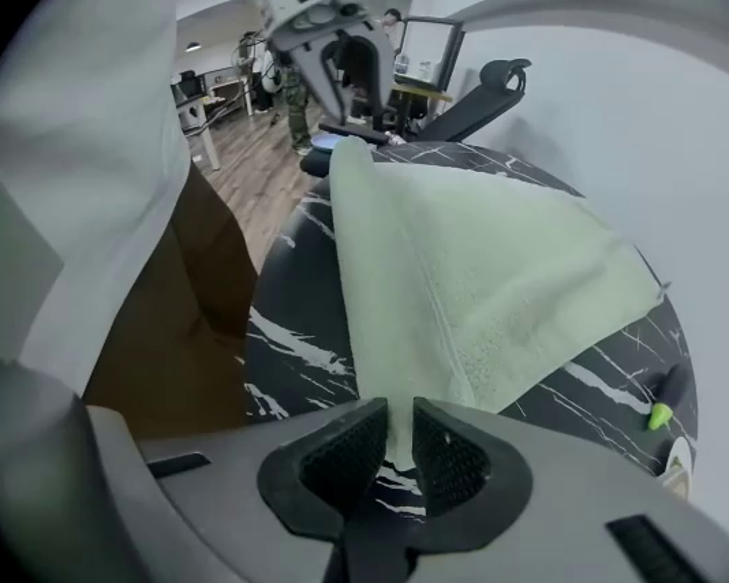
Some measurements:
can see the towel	True.
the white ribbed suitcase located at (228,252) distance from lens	Not in this picture.
